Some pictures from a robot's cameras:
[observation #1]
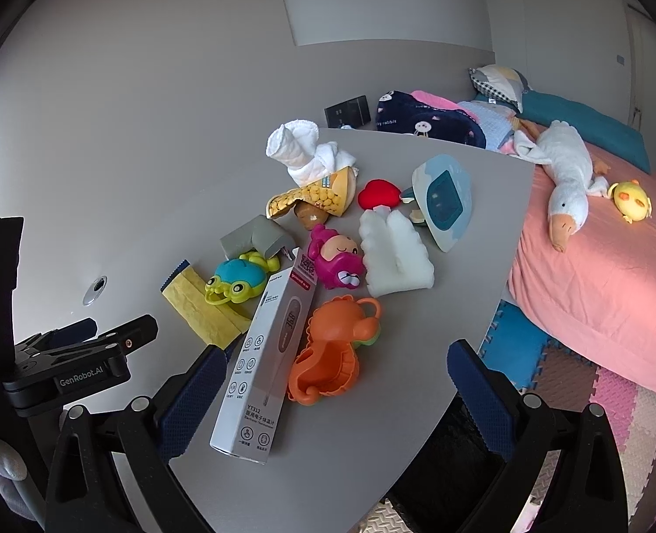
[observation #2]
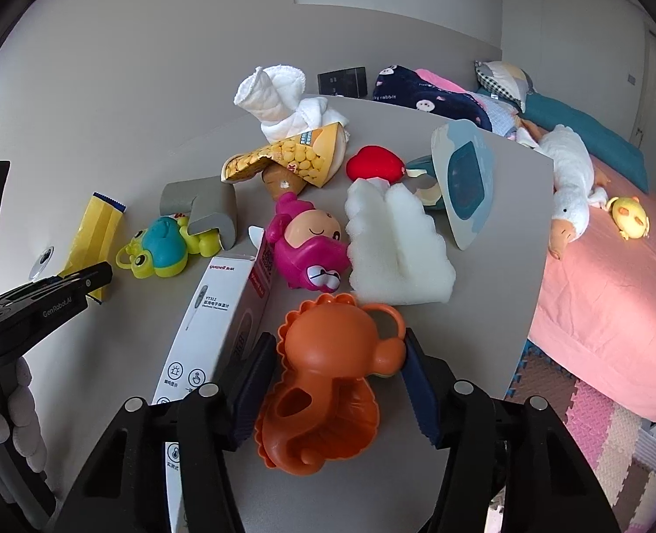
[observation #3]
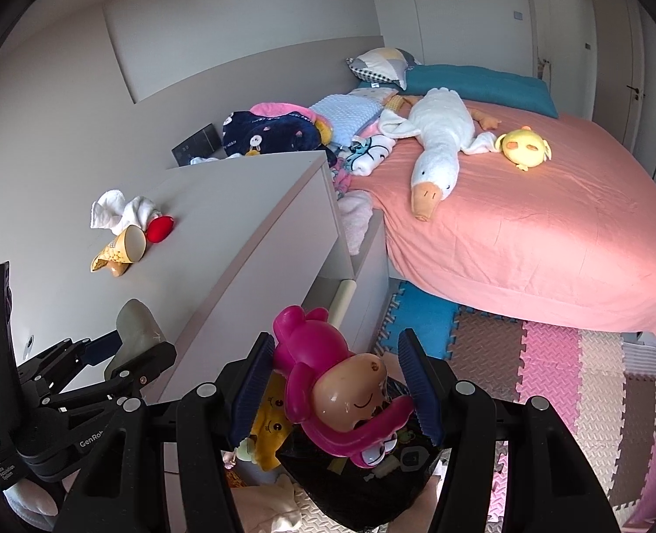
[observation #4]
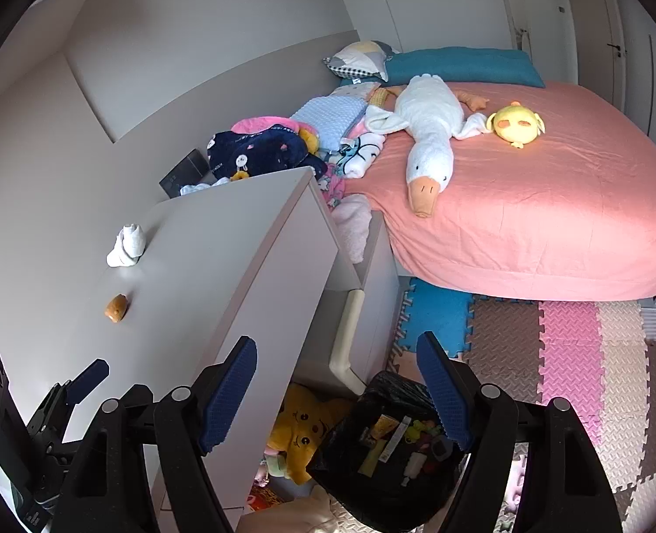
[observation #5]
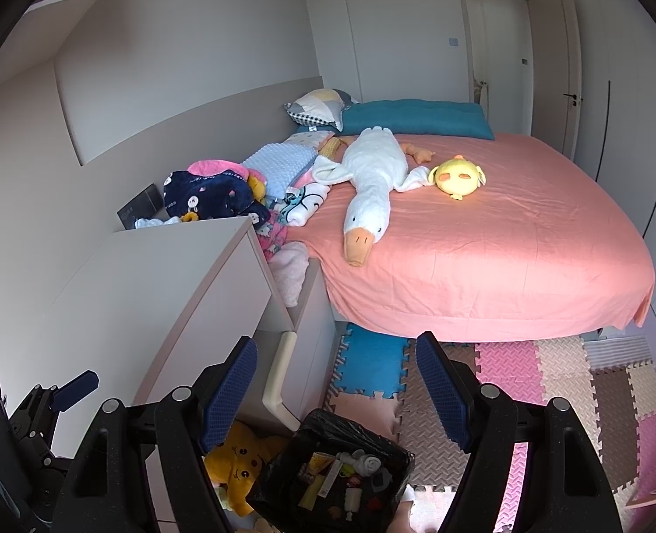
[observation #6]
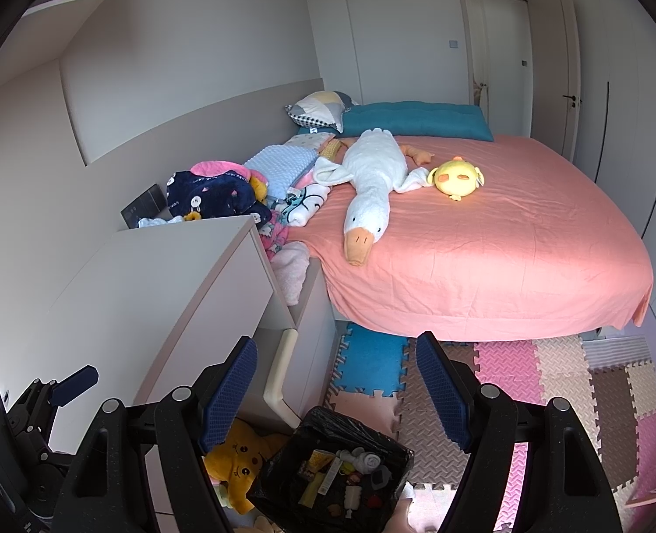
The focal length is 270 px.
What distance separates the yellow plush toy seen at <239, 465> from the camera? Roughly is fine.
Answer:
~63 cm
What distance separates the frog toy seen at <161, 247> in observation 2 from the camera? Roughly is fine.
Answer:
~15 cm
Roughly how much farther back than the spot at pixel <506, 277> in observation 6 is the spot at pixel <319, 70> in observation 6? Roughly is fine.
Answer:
~151 cm
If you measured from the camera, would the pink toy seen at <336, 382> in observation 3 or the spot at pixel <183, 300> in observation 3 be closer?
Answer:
The pink toy seen at <336, 382> in observation 3
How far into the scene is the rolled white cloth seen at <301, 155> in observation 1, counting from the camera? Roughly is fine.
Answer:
~28 cm
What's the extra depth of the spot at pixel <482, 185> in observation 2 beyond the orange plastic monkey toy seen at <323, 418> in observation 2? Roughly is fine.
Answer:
~8 cm
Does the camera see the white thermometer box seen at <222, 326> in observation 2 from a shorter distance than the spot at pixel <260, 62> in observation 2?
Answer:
Yes
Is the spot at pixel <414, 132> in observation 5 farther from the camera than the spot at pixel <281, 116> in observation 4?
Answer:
Yes
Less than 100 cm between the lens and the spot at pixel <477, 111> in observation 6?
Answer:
No
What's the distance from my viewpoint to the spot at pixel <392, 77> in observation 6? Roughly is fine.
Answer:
~217 cm
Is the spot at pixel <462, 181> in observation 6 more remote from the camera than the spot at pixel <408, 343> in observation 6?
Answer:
No
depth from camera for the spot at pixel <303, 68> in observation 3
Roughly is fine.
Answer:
~103 cm
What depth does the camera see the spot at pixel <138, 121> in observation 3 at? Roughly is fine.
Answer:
~48 cm
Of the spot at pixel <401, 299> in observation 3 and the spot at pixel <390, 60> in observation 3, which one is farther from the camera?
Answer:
The spot at pixel <390, 60> in observation 3
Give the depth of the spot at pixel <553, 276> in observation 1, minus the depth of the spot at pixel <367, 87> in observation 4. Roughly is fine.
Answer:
-65 cm
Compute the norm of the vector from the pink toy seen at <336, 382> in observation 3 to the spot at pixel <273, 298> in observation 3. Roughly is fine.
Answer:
~28 cm
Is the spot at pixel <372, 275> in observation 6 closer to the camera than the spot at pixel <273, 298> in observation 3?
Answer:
No
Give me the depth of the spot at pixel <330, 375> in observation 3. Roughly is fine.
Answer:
~8 cm
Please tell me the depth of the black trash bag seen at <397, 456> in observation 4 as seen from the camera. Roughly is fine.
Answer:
~64 cm
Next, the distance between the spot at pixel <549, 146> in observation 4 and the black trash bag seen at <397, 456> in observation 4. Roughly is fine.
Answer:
~116 cm
